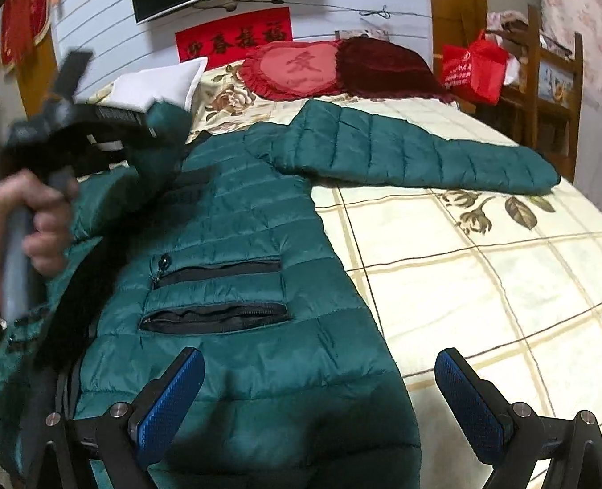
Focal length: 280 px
Estimate the extra distance from the camera to point 475,146 compared with point 253,274. [centimetres]
~14 cm

Which sits further from the lens, point 390,226 or point 433,250?
point 390,226

how far away is point 208,214 from the camera in this shot
[centimetres]
~28 cm

